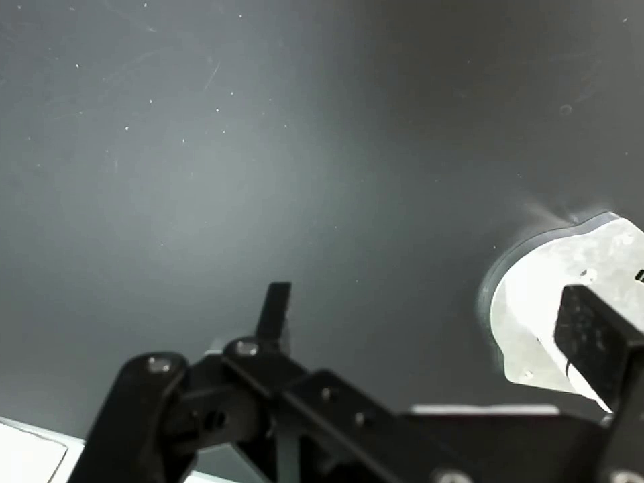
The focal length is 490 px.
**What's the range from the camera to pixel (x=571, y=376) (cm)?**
41.7 cm

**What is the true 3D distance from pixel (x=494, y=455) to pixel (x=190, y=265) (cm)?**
40.0 cm

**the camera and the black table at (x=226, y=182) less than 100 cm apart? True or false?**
True

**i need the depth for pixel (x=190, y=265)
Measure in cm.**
45.4 cm

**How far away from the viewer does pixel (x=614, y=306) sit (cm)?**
45.7 cm

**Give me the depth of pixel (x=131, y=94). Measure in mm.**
393 mm

